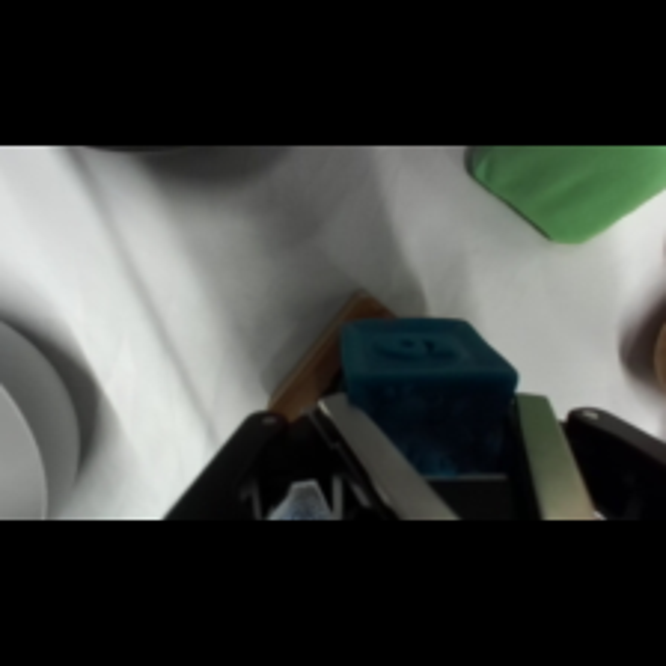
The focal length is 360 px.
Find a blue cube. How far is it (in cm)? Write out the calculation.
Location: (438, 390)
Edges: (352, 398), (512, 398)
Apparent span = 512 - 352 = 160 px
Actual span ≈ 4.9 cm
Depth = focal length × actual span / apparent span = 360 × 4.9 / 160 = 11.0 cm
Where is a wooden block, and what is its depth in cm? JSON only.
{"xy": [322, 364], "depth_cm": 18.4}
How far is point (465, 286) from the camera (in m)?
0.210
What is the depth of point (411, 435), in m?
0.113
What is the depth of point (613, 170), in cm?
16.3
